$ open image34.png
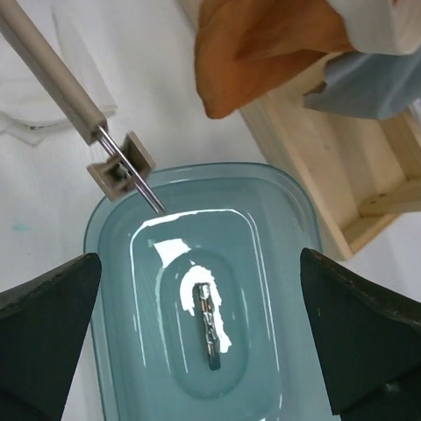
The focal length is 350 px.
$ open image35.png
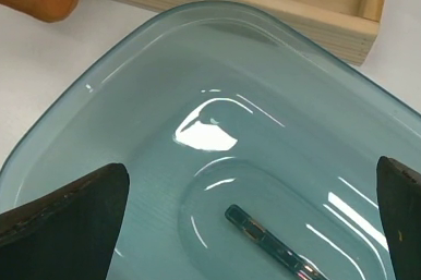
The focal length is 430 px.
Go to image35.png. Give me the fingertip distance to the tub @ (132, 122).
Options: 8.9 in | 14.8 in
8.9 in
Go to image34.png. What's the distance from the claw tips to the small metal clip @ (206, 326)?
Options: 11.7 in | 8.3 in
11.7 in
